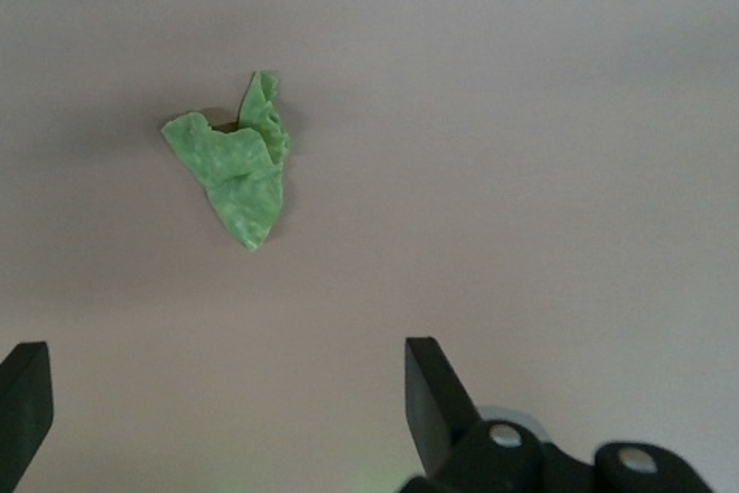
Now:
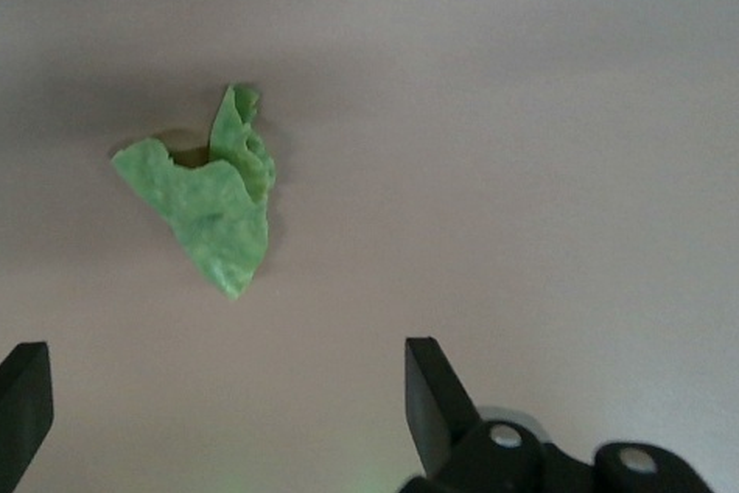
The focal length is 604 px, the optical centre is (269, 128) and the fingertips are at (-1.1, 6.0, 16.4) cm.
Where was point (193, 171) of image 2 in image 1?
[227, 135]
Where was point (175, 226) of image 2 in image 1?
[208, 186]
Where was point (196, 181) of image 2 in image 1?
[229, 144]
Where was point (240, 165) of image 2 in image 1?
[263, 133]
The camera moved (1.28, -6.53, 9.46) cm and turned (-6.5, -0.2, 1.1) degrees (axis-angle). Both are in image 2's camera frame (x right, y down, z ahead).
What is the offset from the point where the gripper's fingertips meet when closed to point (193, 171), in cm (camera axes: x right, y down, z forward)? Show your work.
In image 1: (227, 135)
Lens distortion: small
With the camera's turn undone = (227, 135) rotated by (6.5, 0.2, -1.1) degrees = (228, 67)
Disparity in y = 67 - 171 = -104 px
Pixels from centre = 67 - 128 = -61 px
Depth = (focal length * move down - pixels from centre * move ahead) / disparity = (604 * (-6.53) - (-61) * 9.46) / (-104) = (-3944.12 - (-577.06)) / (-104) = -3367.06 / (-104) = 32.4 cm
Right of the camera = (x - centre x) * depth / focal length = (193 - 269) * 32.4 / 604 = -4.1 cm
Down from the camera = (y - centre y) * depth / focal length = (171 - 128) * 32.4 / 604 = 2.3 cm
Offset = (right, down, depth) - fingertips = (-4.1, 2.3, 32.4) - (-1.1, 6.0, 16.4) = (-3.0, -3.7, 16.0) cm
If I closed now, would that point be between the fingertips? no
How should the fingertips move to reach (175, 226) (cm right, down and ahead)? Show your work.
In image 1: (208, 186)
Lens distortion: small
With the camera's turn undone = (208, 186) rotated by (6.5, 0.2, -1.1) degrees = (211, 118)
Disparity in y = 118 - 226 = -108 px
Pixels from centre = 118 - 128 = -10 px
Depth = (focal length * move down - pixels from centre * move ahead) / disparity = (604 * (-6.53) - (-10) * 9.46) / (-108) = (-3944.12 - (-94.6)) / (-108) = -3849.52 / (-108) = 35.6 cm
Right of the camera = (x - centre x) * depth / focal length = (175 - 269) * 35.6 / 604 = -5.5 cm
Down from the camera = (y - centre y) * depth / focal length = (226 - 128) * 35.6 / 604 = 5.8 cm
Offset = (right, down, depth) - fingertips = (-5.5, 5.8, 35.6) - (-1.1, 6.0, 16.4) = (-4.4, -0.2, 19.2) cm
If I closed now, would that point be between the fingertips? no
